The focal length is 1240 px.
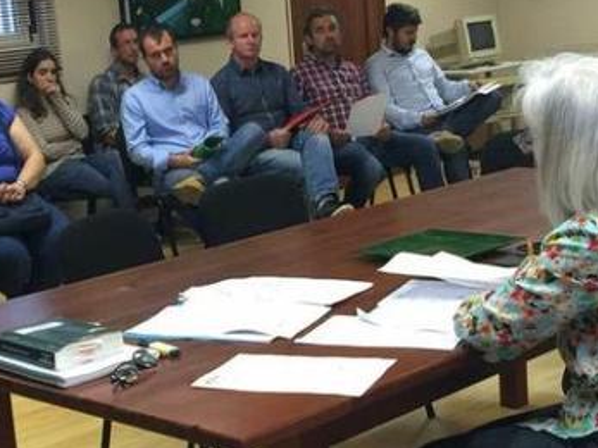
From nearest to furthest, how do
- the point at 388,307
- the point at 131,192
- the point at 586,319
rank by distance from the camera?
the point at 586,319 → the point at 388,307 → the point at 131,192

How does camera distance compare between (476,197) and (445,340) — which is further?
(476,197)

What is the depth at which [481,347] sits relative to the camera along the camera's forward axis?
78.3 inches

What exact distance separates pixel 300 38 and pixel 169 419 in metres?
6.56

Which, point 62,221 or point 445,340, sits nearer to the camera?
point 445,340

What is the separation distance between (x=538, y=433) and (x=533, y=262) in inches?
13.2

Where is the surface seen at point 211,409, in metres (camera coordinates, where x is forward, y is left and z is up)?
(1.87, 0.13, -0.28)

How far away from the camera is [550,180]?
1.95 meters

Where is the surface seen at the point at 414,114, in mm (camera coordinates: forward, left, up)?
(7114, -644, 612)

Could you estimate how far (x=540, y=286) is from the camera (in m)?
1.87

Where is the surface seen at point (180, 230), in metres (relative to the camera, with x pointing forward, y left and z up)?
(7.13, 0.69, -0.03)

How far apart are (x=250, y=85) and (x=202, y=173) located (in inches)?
29.5

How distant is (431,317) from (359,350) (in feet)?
0.68

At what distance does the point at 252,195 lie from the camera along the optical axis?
377cm

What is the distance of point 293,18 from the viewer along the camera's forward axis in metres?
8.19

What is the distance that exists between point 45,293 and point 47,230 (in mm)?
2226

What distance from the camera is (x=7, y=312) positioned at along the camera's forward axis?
104 inches

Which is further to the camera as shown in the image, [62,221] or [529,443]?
[62,221]

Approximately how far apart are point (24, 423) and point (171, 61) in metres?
2.41

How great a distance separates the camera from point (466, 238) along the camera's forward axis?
2925 mm

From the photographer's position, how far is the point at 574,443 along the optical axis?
6.50ft

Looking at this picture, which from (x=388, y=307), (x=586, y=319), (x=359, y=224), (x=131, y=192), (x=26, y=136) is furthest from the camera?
(x=131, y=192)

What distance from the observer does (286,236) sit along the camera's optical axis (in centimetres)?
324
